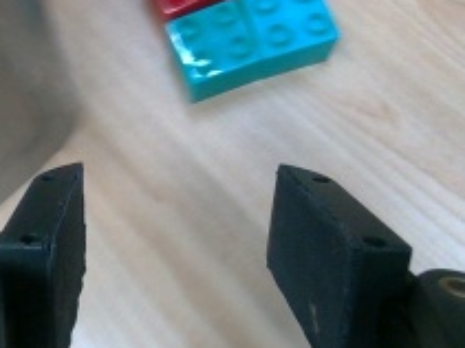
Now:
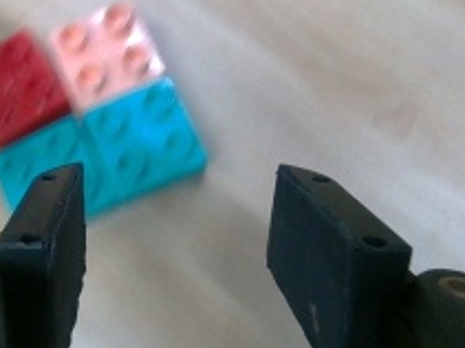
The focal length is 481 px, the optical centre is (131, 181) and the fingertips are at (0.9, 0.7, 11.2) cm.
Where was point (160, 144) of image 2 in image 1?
[301, 23]
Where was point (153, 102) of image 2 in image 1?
out of view
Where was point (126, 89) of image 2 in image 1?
out of view
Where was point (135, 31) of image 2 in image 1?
out of view
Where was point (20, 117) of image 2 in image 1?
out of view
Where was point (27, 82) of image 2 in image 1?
out of view
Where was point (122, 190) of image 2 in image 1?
[270, 53]
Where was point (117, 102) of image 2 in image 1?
out of view
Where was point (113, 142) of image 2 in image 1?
[265, 17]
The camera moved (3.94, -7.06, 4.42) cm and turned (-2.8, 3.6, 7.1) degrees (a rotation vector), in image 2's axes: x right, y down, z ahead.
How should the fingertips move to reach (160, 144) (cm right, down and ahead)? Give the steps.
In image 1: (301, 23)
Lens distortion: small
Corrected for the turn = (301, 23) rotated by (2.8, -3.6, -7.1) degrees = (248, -18)
Shift in y = -18 - 144 = -162 px
Pixels from centre = -18 - 181 = -199 px
Depth = (focal length * move down - pixels from centre * move ahead) / shift = (481 * (-7.06) - (-199) * 4.42) / (-162) = (-3395.86 - (-879.58)) / (-162) = -2516.28 / (-162) = 15.5 cm
Right of the camera = (x - centre x) * depth / focal length = (160 - 131) * 15.5 / 481 = 0.9 cm
Down from the camera = (y - centre y) * depth / focal length = (144 - 181) * 15.5 / 481 = -1.2 cm
From the fingertips = (right, down, depth) - fingertips = (0.9, -1.2, 15.5) - (0.9, 0.7, 11.2) = (0.0, -1.9, 4.3) cm
Would the fingertips close on that exact spot? no
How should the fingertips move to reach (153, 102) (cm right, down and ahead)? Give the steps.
In image 1: out of view, so can't triangulate
Depth ~ 15.3 cm
Right of the camera = (x - centre x) * depth / focal length = (153 - 131) * 15.3 / 481 = 0.7 cm
Down from the camera = (y - centre y) * depth / focal length = (102 - 181) * 15.3 / 481 = -2.5 cm
From the fingertips = (right, down, depth) - fingertips = (0.7, -2.5, 15.3) - (0.9, 0.7, 11.2) = (-0.2, -3.2, 4.1) cm
Would the fingertips close on that exact spot? no
